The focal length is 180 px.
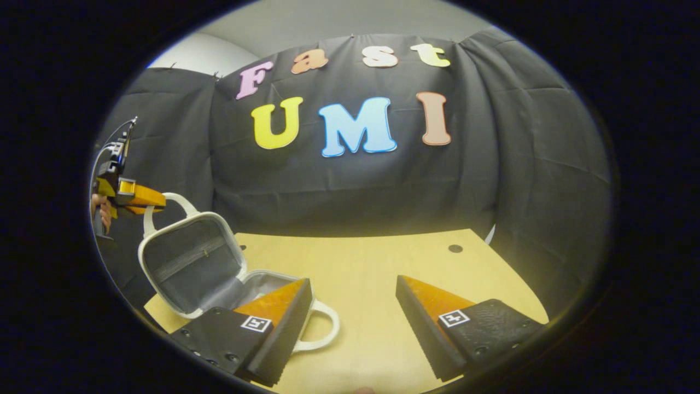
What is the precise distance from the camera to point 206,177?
845 mm

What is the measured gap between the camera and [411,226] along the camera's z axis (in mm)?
793

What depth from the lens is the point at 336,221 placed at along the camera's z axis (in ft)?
2.764

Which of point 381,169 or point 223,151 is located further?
point 223,151

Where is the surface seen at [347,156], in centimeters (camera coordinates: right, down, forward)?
(-2.0, -23.5, 76.7)

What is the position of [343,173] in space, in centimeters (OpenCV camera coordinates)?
(-3.8, -14.9, 78.7)

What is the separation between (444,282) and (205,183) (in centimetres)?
135.3

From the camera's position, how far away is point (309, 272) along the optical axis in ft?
1.615

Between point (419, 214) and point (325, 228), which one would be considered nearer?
point (419, 214)

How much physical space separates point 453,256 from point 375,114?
2.398 ft

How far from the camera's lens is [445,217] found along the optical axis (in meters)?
0.755

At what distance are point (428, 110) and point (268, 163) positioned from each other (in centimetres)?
85.4

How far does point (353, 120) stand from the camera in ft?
2.372

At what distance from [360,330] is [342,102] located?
3.138 feet

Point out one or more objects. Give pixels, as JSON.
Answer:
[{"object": "suitcase", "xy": [218, 274]}]

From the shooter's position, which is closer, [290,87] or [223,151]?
[290,87]

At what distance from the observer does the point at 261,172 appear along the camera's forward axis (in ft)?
2.767

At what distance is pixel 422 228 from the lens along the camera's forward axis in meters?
0.787
